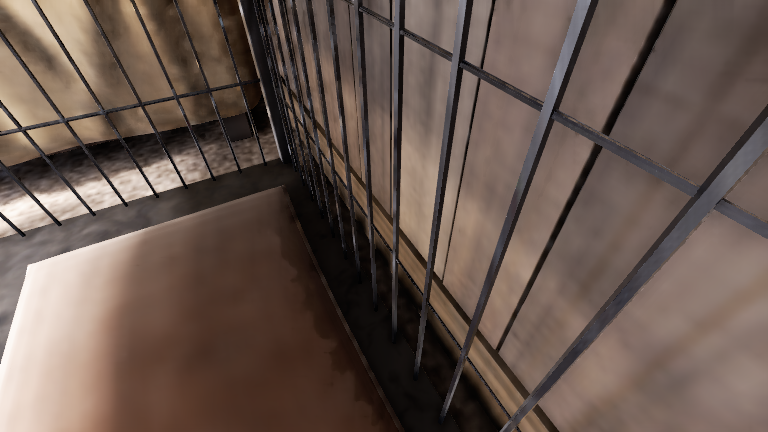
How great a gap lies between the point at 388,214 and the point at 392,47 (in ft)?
0.589

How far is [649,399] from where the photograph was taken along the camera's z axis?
0.159 m

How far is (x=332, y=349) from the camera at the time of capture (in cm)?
29.1

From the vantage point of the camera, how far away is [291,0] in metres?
0.256

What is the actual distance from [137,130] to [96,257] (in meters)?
0.258

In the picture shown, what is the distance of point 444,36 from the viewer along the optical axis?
0.657 feet

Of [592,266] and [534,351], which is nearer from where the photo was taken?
[592,266]

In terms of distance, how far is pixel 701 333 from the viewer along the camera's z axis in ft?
0.420

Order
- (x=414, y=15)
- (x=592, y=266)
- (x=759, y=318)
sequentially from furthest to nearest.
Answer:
(x=414, y=15)
(x=592, y=266)
(x=759, y=318)

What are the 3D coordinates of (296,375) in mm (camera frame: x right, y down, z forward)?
(-69, 125, 270)

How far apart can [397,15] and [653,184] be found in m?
0.116

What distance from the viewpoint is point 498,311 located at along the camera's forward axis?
248mm

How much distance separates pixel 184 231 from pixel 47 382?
16.9cm

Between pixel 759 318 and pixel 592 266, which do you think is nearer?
pixel 759 318

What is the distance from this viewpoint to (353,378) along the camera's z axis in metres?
0.277

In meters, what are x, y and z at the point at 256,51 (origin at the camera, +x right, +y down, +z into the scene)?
(-0.162, -0.209, 0.436)

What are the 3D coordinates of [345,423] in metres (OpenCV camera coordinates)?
(-0.028, 0.152, 0.252)

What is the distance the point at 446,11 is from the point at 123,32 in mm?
472

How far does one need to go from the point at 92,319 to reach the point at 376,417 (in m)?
0.263

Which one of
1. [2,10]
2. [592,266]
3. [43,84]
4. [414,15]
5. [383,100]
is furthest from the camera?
[43,84]

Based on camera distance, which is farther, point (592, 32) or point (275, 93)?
point (275, 93)

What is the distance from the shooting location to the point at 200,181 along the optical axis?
1.738 feet

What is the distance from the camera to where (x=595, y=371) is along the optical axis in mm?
183
